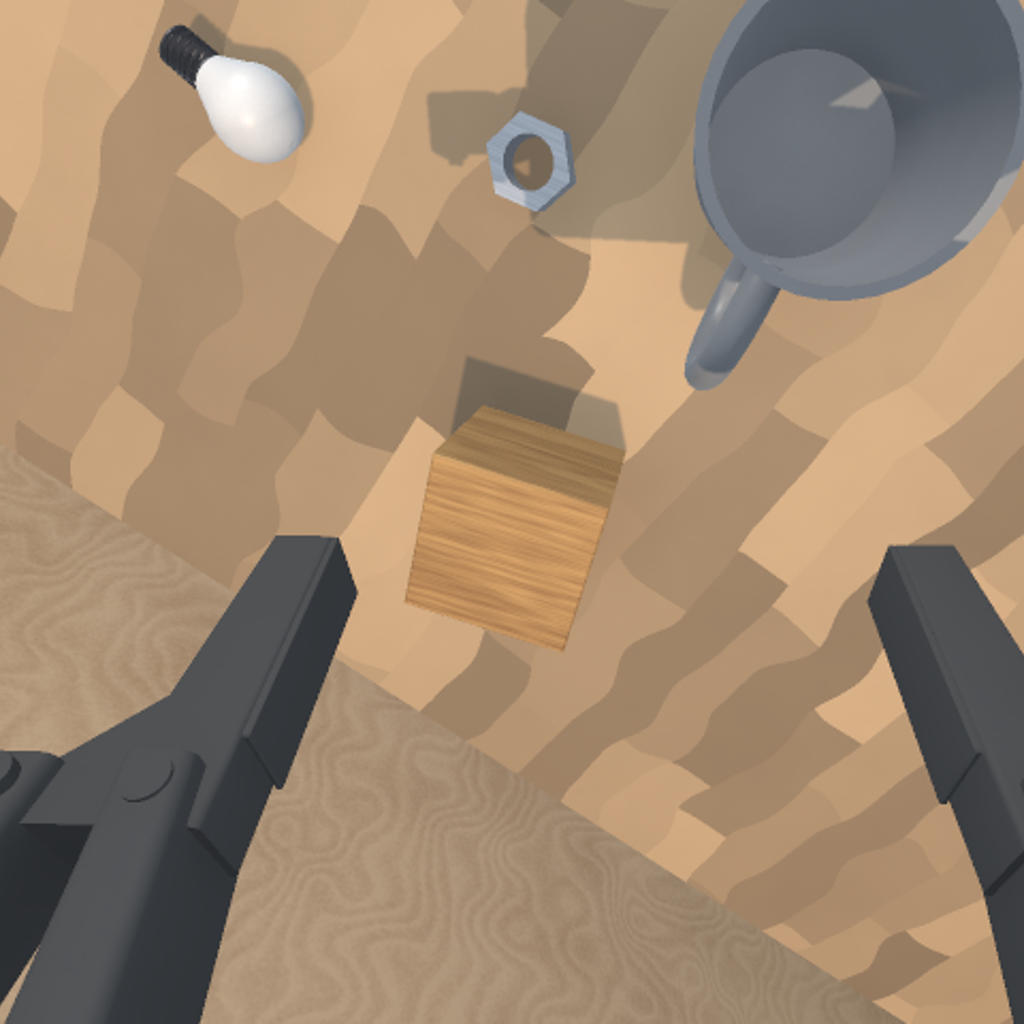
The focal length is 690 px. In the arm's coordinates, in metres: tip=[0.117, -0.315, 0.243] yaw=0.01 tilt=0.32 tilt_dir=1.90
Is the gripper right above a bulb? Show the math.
Bulb: pixel (237, 97)
Going straight down, the gripper lands at: (663, 341)
Offset right in the picture ≈ -0.133 m
Offset up in the picture ≈ 0.076 m
Picture right, in the arm's axes = (cos(yaw), sin(yaw)) = (cos(0.01), sin(0.01)) = (1.000, 0.010)
Picture up, in the arm's axes = (-sin(yaw), cos(yaw)) = (-0.010, 1.000)
Move = offset right · picture right + offset up · picture up = -0.133 · (1.000, 0.010) + 0.076 · (-0.010, 1.000) = (-0.134, 0.075) m
Goal = tip + move = (0.117, -0.315) + (-0.134, 0.075) = (-0.017, -0.240) m
Length of the move = √((-0.134)² + 0.075²) = 0.154 m
Lined up (within 0.02 m)? 0.154 ≥ 0.02, so no
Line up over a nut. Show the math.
Nut: pixel (506, 158)
Going straight down, the gripper lands at: (663, 341)
Offset right in the picture ≈ -0.053 m
Offset up in the picture ≈ 0.060 m
Picture right, in the arm's axes = (cos(yaw), sin(yaw)) = (cos(0.01), sin(0.01)) = (1.000, 0.010)
Picture up, in the arm's axes = (-sin(yaw), cos(yaw)) = (-0.010, 1.000)
Move = offset right · picture right + offset up · picture up = -0.053 · (1.000, 0.010) + 0.060 · (-0.010, 1.000) = (-0.054, 0.059) m
Goal = tip + move = (0.117, -0.315) + (-0.054, 0.059) = (0.063, -0.256) m
Length of the move = √((-0.054)² + 0.059²) = 0.080 m
Lined up to begin with (within 0.02 m)? 0.080 ≥ 0.02, so no
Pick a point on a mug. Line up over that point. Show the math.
Mug: pixel (852, 150)
Going straight down, the gripper lands at: (663, 341)
Offset right in the picture ≈ 0.058 m
Offset up in the picture ≈ 0.062 m
Picture right, in the arm's axes = (cos(yaw), sin(yaw)) = (cos(0.01), sin(0.01)) = (1.000, 0.010)
Picture up, in the arm's axes = (-sin(yaw), cos(yaw)) = (-0.010, 1.000)
Move = offset right · picture right + offset up · picture up = 0.058 · (1.000, 0.010) + 0.062 · (-0.010, 1.000) = (0.057, 0.063) m
Goal = tip + move = (0.117, -0.315) + (0.057, 0.063) = (0.174, -0.252) m
Length of the move = √(0.057² + 0.063²) = 0.085 m
Lined up to begin with (within 0.02 m)? 0.085 ≥ 0.02, so no
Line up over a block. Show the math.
Block: pixel (513, 525)
Going straight down, the gripper lands at: (663, 341)
Offset right in the picture ≈ -0.045 m
Offset up in the picture ≈ -0.051 m
Picture right, in the arm's axes = (cos(yaw), sin(yaw)) = (cos(0.01), sin(0.01)) = (1.000, 0.010)
Picture up, in the arm's axes = (-sin(yaw), cos(yaw)) = (-0.010, 1.000)
Move = offset right · picture right + offset up · picture up = -0.045 · (1.000, 0.010) + (-0.051) · (-0.010, 1.000) = (-0.044, -0.051) m
Goal = tip + move = (0.117, -0.315) + (-0.044, -0.051) = (0.073, -0.366) m
Length of the move = √((-0.044)² + (-0.051)²) = 0.067 m
Lined up to begin with (within 0.02 m)? 0.067 ≥ 0.02, so no
